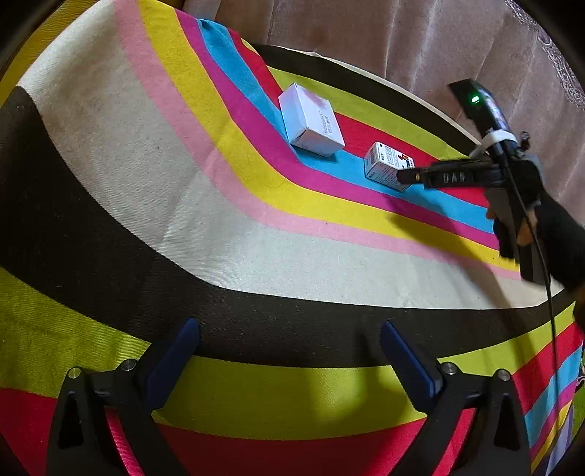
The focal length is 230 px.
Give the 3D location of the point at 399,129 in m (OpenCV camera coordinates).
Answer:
(0.187, -0.205, 0.305)

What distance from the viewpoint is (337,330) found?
13.3cm

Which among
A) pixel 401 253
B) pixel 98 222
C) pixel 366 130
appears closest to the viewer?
pixel 98 222

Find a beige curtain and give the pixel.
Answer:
(420, 40)

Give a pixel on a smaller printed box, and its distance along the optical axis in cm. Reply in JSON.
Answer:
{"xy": [383, 166], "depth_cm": 25.7}

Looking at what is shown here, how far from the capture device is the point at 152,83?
0.260 feet

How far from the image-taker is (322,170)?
25.5cm

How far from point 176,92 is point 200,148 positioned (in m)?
0.04

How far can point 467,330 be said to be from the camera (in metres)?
0.15

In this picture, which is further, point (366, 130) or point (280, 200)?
point (366, 130)

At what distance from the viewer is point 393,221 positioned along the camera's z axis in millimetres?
231

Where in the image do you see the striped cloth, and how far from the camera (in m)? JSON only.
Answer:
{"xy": [227, 263], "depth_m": 0.139}

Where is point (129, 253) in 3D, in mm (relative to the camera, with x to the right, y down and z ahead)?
(-74, 1, 86)

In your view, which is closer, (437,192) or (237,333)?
(237,333)

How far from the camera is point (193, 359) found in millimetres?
101

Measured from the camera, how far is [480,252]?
0.830 feet

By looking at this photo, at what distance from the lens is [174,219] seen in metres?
0.11

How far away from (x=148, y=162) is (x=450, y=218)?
39.3 cm

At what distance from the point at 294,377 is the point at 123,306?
95mm

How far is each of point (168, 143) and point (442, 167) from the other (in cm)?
22.0
